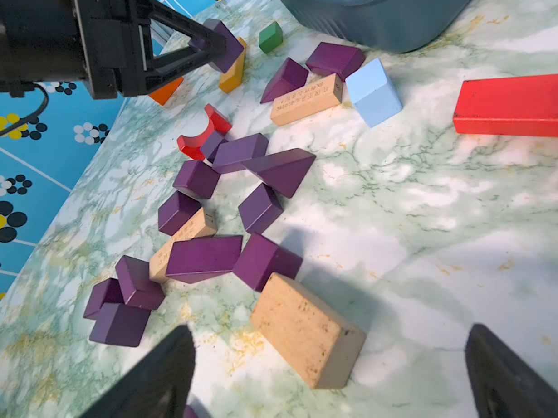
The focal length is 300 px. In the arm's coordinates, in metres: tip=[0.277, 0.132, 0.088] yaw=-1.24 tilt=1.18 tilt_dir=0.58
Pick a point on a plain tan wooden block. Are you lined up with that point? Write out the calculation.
Plain tan wooden block: pixel (315, 337)
Going straight down, the gripper lands at: (405, 369)
Error right in the picture ≈ -0.034 m
Error up in the picture ≈ 0.011 m
Picture right, in the arm's axes = (cos(yaw), sin(yaw)) = (cos(-1.24), sin(-1.24)) = (0.325, -0.946)
Picture up, in the arm's axes = (-sin(yaw), cos(yaw)) = (0.946, 0.325)
Move = error right × picture right + error up × picture up = -0.034 × (0.325, -0.946) + 0.011 × (0.946, 0.325) = (-0.001, 0.036) m
New position = tip + move = (0.277, 0.132) + (-0.001, 0.036) = (0.276, 0.168) m
Length of the move = √((-0.001)² + 0.036²) = 0.036 m
Lined up (within 0.02 m)? 0.036 ≥ 0.02, so no
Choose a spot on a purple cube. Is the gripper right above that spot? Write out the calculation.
Purple cube: pixel (263, 258)
Going straight down, the gripper lands at: (405, 369)
Error right in the picture ≈ -0.074 m
Error up in the picture ≈ 0.057 m
Picture right, in the arm's axes = (cos(yaw), sin(yaw)) = (cos(-1.24), sin(-1.24)) = (0.325, -0.946)
Picture up, in the arm's axes = (-sin(yaw), cos(yaw)) = (0.946, 0.325)
Move = error right × picture right + error up × picture up = -0.074 × (0.325, -0.946) + 0.057 × (0.946, 0.325) = (0.030, 0.089) m
New position = tip + move = (0.277, 0.132) + (0.030, 0.089) = (0.307, 0.221) m
Length of the move = √(0.030² + 0.089²) = 0.094 m
Lined up (within 0.02 m)? 0.094 ≥ 0.02, so no
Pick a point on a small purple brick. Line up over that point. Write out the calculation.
Small purple brick: pixel (203, 258)
Going straight down, the gripper lands at: (405, 369)
Error right in the picture ≈ -0.153 m
Error up in the picture ≈ 0.077 m
Picture right, in the arm's axes = (cos(yaw), sin(yaw)) = (cos(-1.24), sin(-1.24)) = (0.325, -0.946)
Picture up, in the arm's axes = (-sin(yaw), cos(yaw)) = (0.946, 0.325)
Move = error right × picture right + error up × picture up = -0.153 × (0.325, -0.946) + 0.077 × (0.946, 0.325) = (0.023, 0.170) m
New position = tip + move = (0.277, 0.132) + (0.023, 0.170) = (0.300, 0.302) m
Length of the move = √(0.023² + 0.170²) = 0.172 m
Lined up before moving (within 0.02 m)? 0.172 ≥ 0.02, so no
